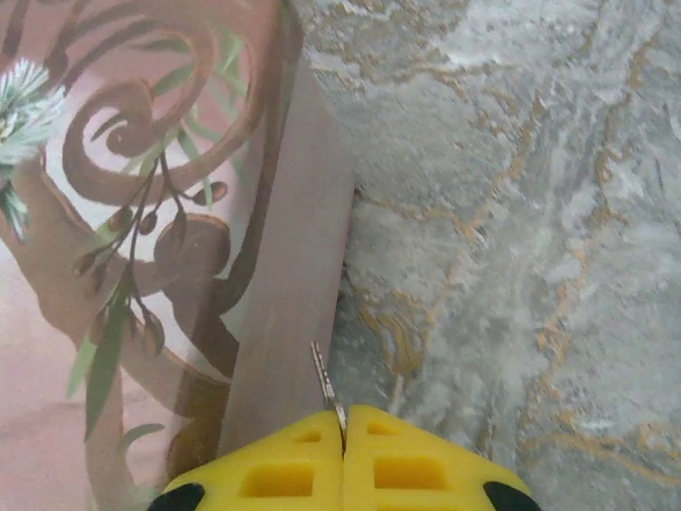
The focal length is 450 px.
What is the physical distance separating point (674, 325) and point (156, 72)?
0.528 feet

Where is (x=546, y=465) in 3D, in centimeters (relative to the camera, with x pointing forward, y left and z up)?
(14.3, -6.6, -6.7)

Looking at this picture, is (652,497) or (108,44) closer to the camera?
(108,44)

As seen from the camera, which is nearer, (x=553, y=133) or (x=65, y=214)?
(x=65, y=214)

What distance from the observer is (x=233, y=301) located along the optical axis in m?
0.084

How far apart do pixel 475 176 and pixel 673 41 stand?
80 mm

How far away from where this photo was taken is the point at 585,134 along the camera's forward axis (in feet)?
0.515

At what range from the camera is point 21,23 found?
0.095m

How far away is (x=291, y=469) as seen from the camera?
7.1cm

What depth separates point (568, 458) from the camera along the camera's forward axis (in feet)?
0.465

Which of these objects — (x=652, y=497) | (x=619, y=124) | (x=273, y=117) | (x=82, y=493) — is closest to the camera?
(x=82, y=493)

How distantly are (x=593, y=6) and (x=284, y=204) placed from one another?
144 mm

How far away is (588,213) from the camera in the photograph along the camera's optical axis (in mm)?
153

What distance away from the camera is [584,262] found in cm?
15.0

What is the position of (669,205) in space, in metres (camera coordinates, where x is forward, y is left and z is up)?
(0.147, -0.108, 0.016)

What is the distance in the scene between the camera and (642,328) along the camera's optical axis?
0.143 m

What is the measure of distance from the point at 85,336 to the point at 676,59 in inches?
7.63
